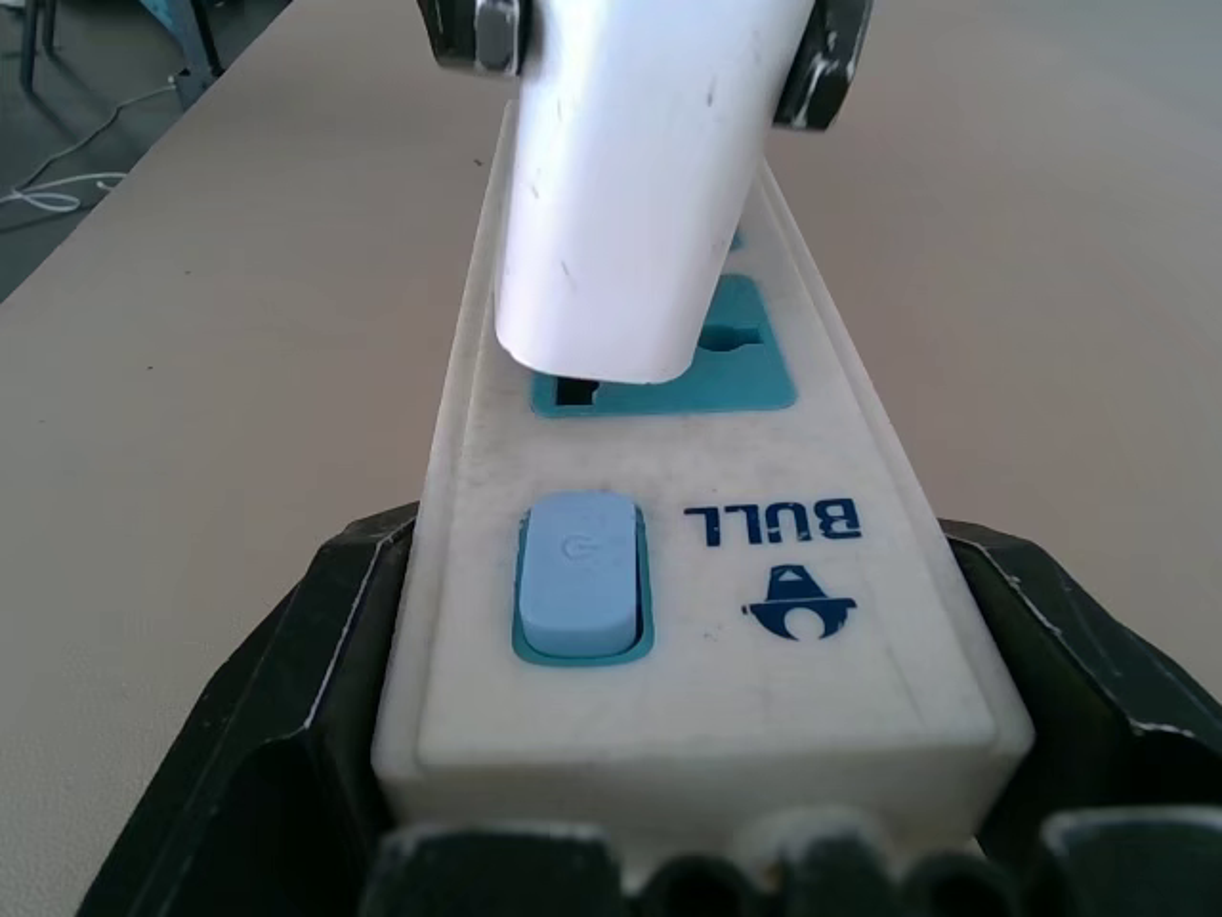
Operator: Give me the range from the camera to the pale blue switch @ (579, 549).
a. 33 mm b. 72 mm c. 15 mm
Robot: b. 72 mm
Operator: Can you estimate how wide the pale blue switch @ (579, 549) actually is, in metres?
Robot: 0.011 m.
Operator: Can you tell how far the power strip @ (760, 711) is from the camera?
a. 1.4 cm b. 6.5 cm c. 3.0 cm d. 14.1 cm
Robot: b. 6.5 cm
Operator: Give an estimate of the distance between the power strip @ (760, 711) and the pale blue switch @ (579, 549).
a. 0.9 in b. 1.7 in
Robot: a. 0.9 in
